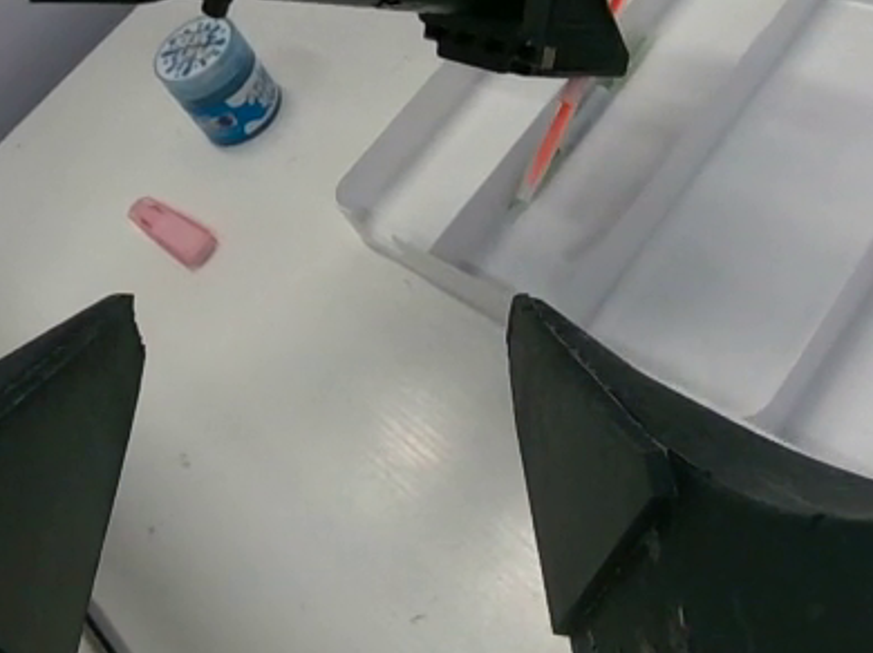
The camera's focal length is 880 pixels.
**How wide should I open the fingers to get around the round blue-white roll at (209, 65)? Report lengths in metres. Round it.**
around 0.06 m

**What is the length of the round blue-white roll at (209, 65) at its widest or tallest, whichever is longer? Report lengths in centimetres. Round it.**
around 9 cm

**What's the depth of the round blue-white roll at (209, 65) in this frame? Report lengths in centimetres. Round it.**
around 58 cm

